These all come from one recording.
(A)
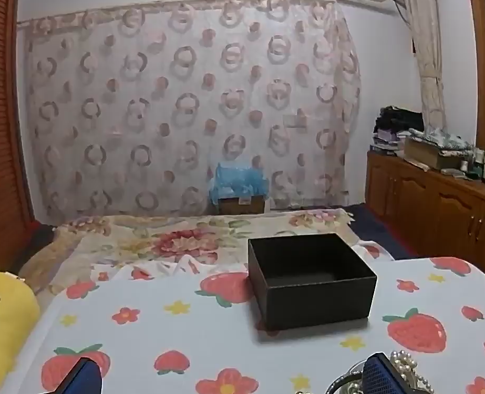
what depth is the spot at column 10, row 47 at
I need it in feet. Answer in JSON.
{"result_ft": 3.2}
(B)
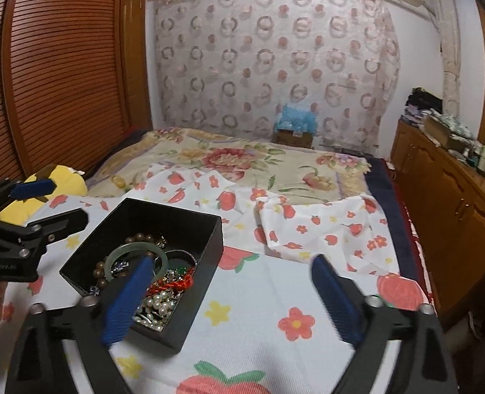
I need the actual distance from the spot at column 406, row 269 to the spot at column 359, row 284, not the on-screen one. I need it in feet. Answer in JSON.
{"result_ft": 1.7}
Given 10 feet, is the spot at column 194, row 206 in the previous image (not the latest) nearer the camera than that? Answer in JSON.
{"result": true}
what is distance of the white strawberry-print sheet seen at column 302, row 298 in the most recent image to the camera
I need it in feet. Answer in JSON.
{"result_ft": 0.6}
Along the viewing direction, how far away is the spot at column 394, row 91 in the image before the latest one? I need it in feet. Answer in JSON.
{"result_ft": 7.3}
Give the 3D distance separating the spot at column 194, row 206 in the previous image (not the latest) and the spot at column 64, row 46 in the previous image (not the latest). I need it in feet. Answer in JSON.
{"result_ft": 5.0}
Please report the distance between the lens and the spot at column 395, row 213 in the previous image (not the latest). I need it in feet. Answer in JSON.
{"result_ft": 6.7}
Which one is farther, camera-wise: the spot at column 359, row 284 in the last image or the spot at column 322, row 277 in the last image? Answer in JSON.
{"result": "spot at column 359, row 284 in the last image"}
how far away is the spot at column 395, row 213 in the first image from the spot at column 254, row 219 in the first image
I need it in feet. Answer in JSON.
{"result_ft": 3.7}
